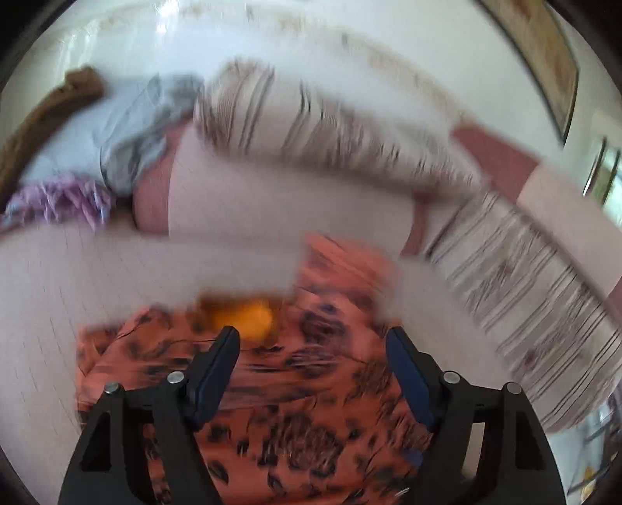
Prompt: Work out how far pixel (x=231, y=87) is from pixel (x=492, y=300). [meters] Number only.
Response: 0.76

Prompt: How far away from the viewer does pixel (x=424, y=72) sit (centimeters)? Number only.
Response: 54

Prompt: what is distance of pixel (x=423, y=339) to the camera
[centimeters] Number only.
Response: 43

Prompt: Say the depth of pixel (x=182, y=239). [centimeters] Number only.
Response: 44

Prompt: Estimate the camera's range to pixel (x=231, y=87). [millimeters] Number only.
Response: 276

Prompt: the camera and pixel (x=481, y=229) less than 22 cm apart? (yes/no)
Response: No.

